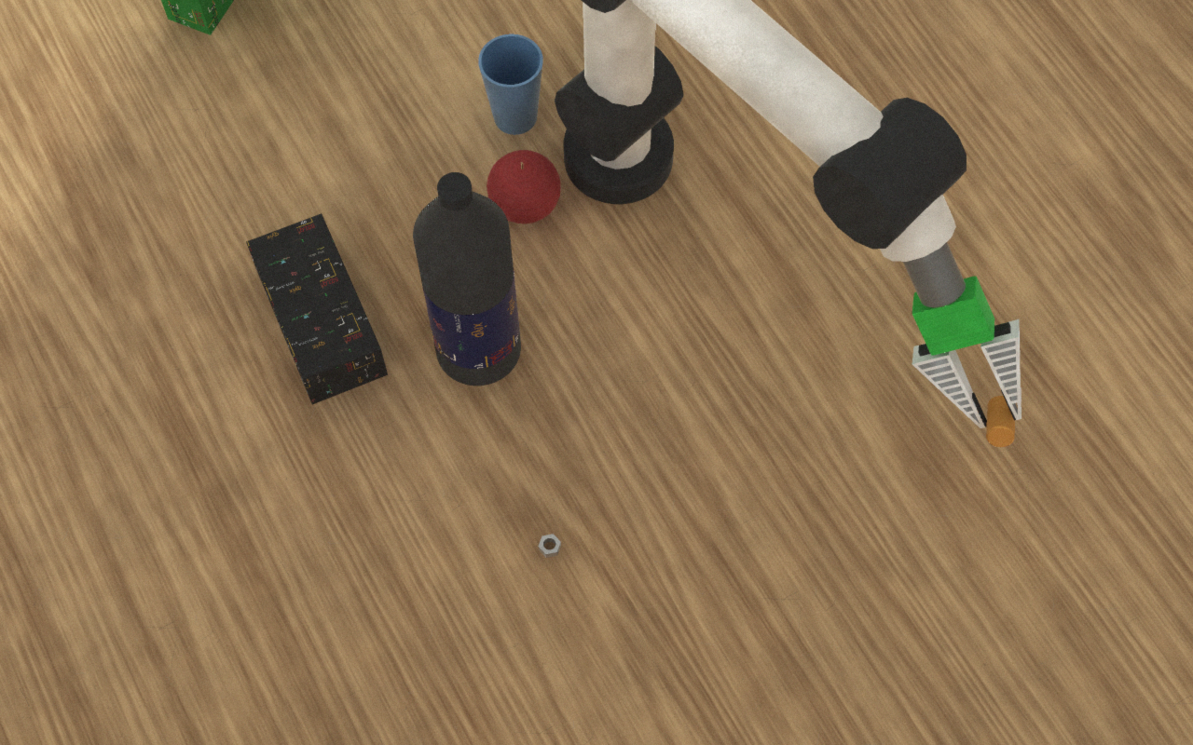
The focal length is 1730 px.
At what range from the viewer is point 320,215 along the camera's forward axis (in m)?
1.785

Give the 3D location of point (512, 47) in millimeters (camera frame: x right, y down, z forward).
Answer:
(-90, -346, 1844)

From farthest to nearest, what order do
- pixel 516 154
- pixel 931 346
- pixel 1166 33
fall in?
1. pixel 1166 33
2. pixel 516 154
3. pixel 931 346

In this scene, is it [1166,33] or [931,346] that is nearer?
[931,346]

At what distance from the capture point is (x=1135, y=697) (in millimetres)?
1620

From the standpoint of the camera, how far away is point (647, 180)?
183.2 cm

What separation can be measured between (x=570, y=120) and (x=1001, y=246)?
1.559 feet

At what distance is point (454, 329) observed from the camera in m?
1.657

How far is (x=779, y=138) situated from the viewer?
6.216ft

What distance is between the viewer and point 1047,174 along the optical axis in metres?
1.872

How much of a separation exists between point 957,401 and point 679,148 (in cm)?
45.3

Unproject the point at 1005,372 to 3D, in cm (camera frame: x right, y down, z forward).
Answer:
(37.6, 0.0, 159.2)

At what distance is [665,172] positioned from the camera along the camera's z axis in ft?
6.059

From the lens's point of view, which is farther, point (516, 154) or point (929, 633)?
point (516, 154)

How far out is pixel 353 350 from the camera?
1.717m

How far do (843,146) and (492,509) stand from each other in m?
0.509

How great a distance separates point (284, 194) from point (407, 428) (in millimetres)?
314
